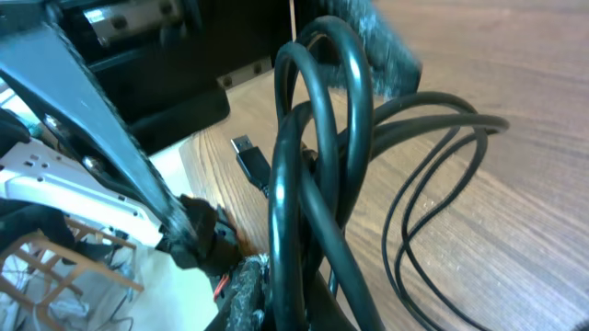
does the spot at (136, 22) exceed 9 cm in distance from the camera
Write 1 for yes and 0 for no.
1
Is the spot at (464, 97) more distant from the camera than 40 cm? Write 1 for yes and 0 for no.
1
how far behind the spot at (525, 298), depth-wise, is the spot at (63, 249)?
131.5 cm
